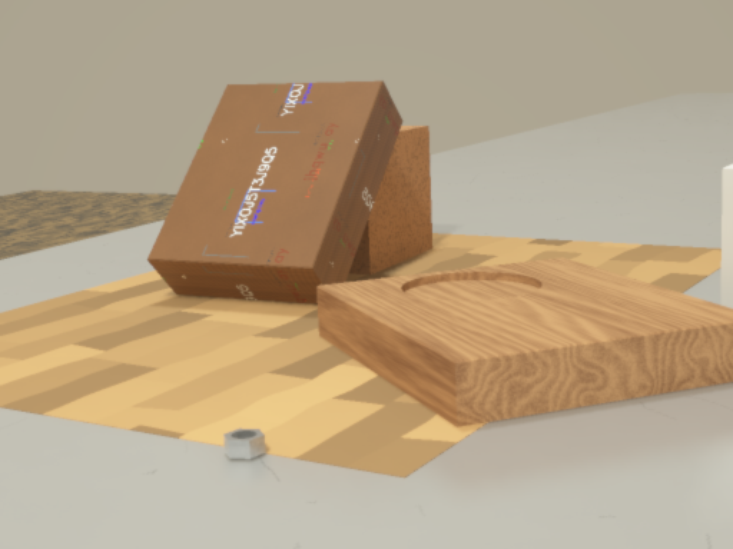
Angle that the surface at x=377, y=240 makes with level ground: 90°
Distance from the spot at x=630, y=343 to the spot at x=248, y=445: 114 mm
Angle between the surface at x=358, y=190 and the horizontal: 90°
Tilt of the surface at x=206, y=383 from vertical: 90°
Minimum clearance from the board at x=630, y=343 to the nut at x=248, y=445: 53 mm
